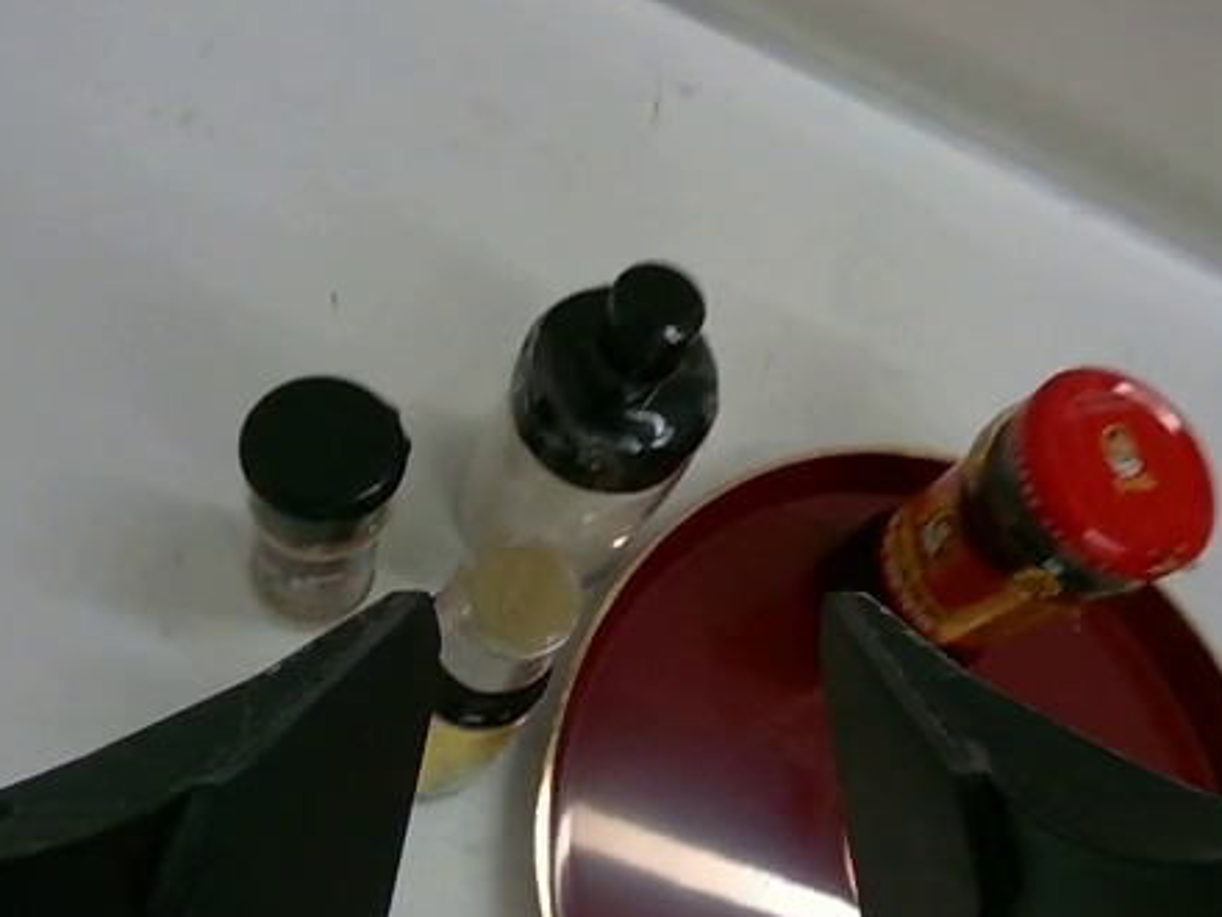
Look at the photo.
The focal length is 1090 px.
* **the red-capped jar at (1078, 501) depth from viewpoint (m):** 0.298
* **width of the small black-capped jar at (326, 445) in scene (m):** 0.034
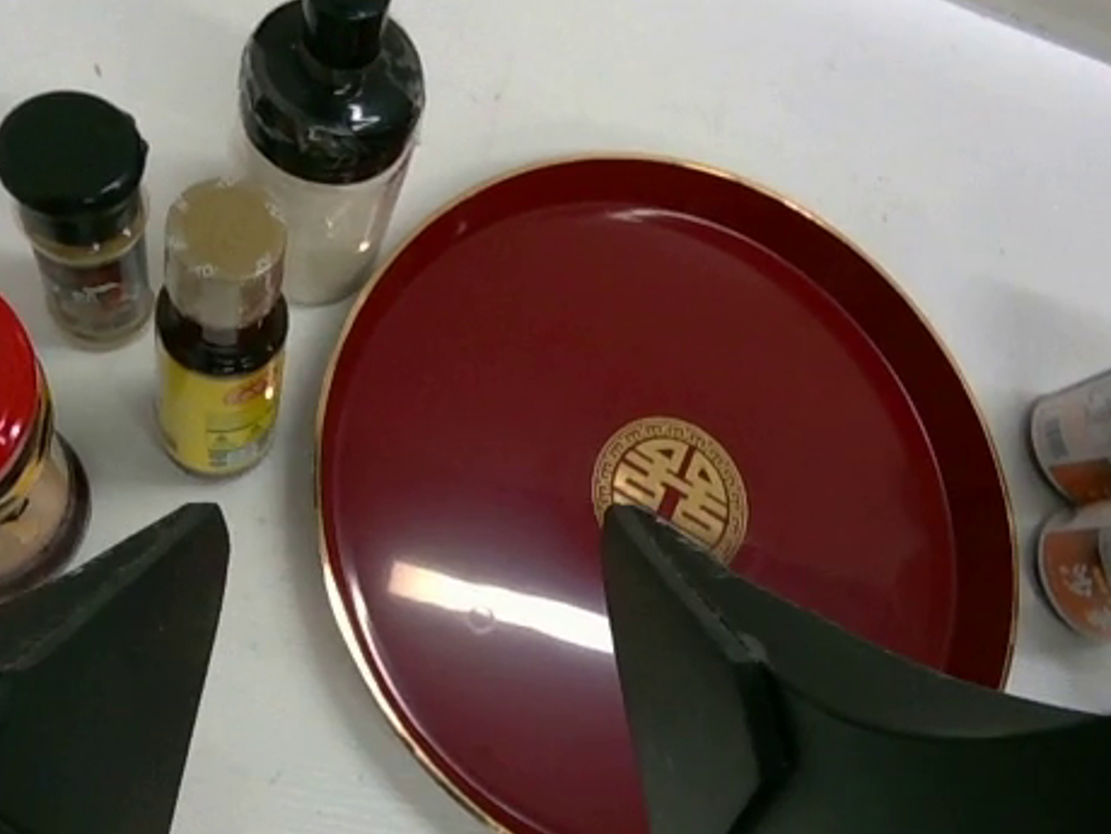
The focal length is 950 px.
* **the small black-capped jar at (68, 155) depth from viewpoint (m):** 0.265
